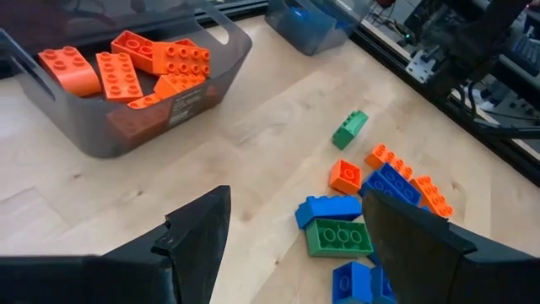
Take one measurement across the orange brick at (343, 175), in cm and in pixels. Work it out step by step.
Actual span ≈ 3.8 cm
Opposite edges: (330, 170), (360, 183)
Span in the image = sqrt((360 - 330)^2 + (183 - 170)^2) = 33 px
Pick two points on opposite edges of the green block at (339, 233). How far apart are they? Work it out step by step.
Actual span ≈ 3.6 cm
Opposite edges: (339, 220), (339, 257)
Span in the image = 257 - 220 = 37 px
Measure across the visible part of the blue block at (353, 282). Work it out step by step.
Actual span ≈ 3.5 cm
Opposite edges: (332, 282), (370, 282)
Span in the image = 370 - 332 = 38 px
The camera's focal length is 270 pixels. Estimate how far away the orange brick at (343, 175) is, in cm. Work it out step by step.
Distance from the camera = focal length * actual span / span in the image = 270 * 3.8 / 33 = 31.1 cm
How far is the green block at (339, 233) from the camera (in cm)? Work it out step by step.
Distance from the camera = focal length * actual span / span in the image = 270 * 3.6 / 37 = 26.3 cm
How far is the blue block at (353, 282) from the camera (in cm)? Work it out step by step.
Distance from the camera = focal length * actual span / span in the image = 270 * 3.5 / 38 = 24.9 cm
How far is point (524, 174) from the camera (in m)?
0.58
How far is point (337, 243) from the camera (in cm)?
27.3
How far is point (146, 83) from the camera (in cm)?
31.6
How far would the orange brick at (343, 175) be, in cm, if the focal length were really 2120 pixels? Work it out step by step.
Distance from the camera = focal length * actual span / span in the image = 2120 * 3.8 / 33 = 244.1 cm
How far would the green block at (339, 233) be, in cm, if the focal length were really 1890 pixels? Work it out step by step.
Distance from the camera = focal length * actual span / span in the image = 1890 * 3.6 / 37 = 183.9 cm
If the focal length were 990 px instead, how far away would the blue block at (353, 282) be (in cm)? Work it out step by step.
Distance from the camera = focal length * actual span / span in the image = 990 * 3.5 / 38 = 91.2 cm
